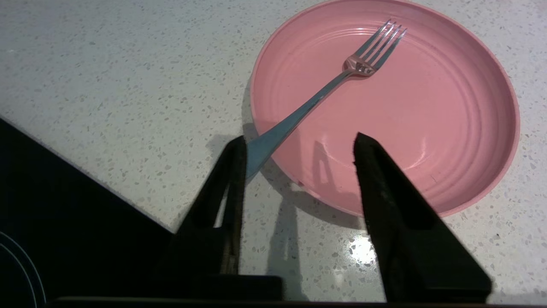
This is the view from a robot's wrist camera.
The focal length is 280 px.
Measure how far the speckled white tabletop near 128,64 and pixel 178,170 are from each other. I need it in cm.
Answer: around 11.9 cm
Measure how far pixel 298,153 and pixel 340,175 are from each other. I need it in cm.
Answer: around 3.4 cm
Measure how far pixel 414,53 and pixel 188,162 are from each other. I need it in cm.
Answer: around 21.3 cm
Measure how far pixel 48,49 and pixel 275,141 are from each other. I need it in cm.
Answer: around 24.3 cm
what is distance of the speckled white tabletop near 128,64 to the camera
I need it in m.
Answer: around 0.250 m
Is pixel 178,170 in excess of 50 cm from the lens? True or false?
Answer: false
